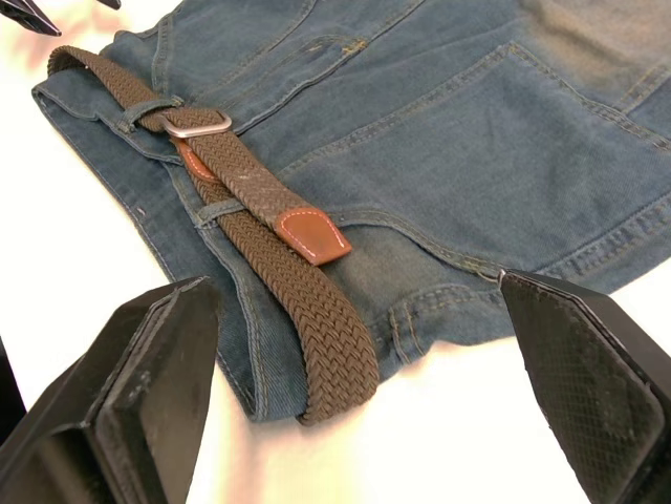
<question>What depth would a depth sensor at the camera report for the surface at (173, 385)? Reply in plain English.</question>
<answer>About 2.7 in.</answer>
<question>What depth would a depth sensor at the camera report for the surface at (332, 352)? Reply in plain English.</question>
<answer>About 6.4 in.</answer>
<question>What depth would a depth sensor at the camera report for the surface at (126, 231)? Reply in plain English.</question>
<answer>About 10.0 in.</answer>
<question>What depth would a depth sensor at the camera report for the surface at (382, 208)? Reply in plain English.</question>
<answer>About 9.2 in.</answer>
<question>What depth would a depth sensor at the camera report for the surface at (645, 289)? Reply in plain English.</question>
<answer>About 7.4 in.</answer>
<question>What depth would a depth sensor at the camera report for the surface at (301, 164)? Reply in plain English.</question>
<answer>About 10.2 in.</answer>
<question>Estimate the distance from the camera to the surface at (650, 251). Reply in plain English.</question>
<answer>It's about 7.6 in away.</answer>
